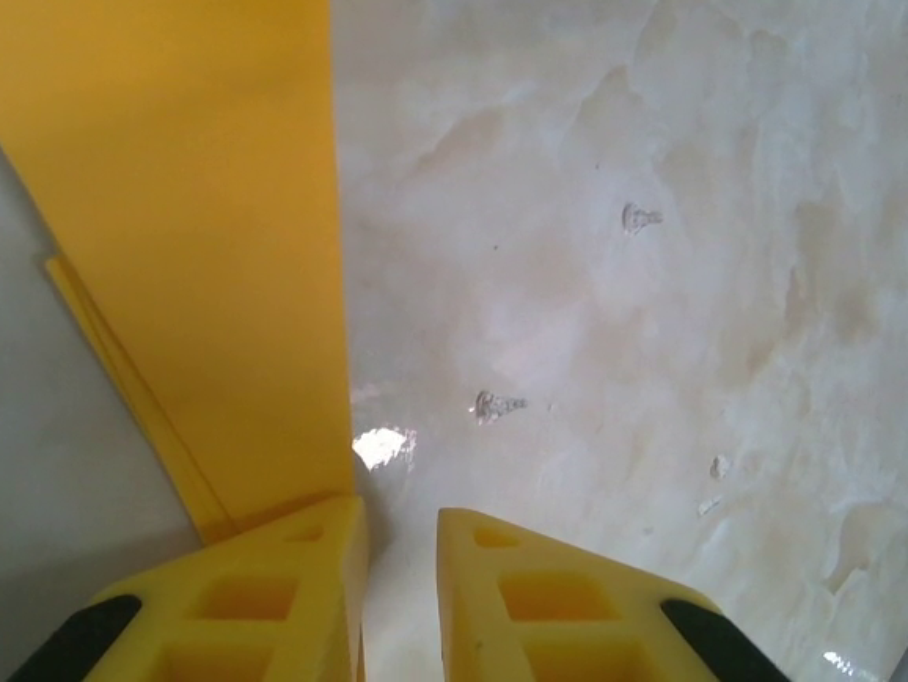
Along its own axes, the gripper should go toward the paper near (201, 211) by 0.03 meters left and 0.05 meters up.
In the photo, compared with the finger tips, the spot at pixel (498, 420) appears higher.
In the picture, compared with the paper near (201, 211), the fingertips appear lower.
